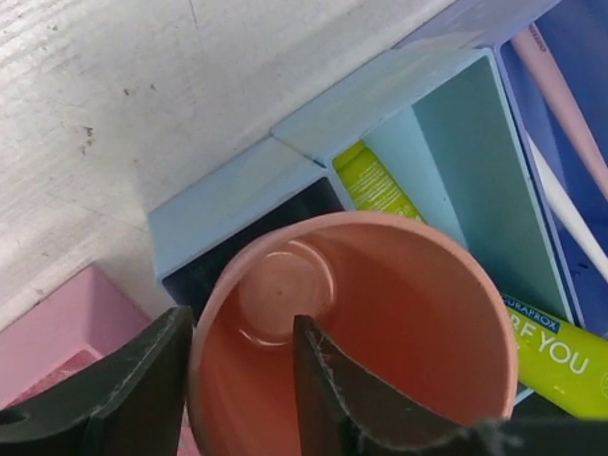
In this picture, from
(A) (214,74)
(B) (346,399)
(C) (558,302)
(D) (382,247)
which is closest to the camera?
(B) (346,399)

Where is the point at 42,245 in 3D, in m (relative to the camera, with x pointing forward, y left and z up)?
(0.227, 0.119, -0.008)

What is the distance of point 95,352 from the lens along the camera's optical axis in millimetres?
174

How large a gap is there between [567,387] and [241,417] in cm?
17.5

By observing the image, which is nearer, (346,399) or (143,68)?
(346,399)

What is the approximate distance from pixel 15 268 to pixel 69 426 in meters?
0.193

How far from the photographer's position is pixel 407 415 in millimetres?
76

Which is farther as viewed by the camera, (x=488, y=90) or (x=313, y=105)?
(x=313, y=105)

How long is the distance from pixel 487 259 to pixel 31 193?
235 millimetres

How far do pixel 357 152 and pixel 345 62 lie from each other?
0.171 feet

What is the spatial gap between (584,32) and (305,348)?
8.99 inches

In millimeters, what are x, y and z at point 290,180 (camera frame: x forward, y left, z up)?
(191, 5, 17)

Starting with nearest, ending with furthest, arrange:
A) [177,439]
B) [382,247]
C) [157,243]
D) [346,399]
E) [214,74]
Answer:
[346,399] → [177,439] → [382,247] → [157,243] → [214,74]

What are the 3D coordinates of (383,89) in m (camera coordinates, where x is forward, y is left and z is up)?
(0.217, -0.032, 0.056)

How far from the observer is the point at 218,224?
19.0cm

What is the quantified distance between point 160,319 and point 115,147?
123mm

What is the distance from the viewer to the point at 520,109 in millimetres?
289

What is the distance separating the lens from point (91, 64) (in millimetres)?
213

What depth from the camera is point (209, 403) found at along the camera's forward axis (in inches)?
5.32

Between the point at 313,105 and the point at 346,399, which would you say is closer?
the point at 346,399

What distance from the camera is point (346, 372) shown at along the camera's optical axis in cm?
9.7

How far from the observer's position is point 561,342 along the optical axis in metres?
0.258

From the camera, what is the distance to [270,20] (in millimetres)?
236
